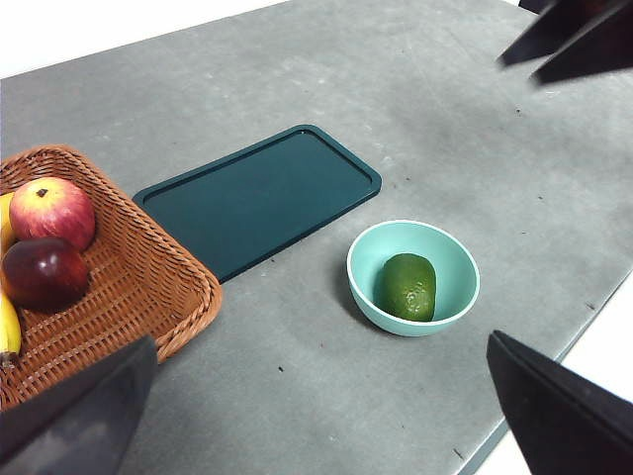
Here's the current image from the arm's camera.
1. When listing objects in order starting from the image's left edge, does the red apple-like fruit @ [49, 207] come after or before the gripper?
before
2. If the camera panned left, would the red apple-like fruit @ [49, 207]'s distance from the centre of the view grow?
no
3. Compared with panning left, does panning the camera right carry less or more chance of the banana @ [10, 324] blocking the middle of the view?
less
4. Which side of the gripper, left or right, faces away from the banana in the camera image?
right
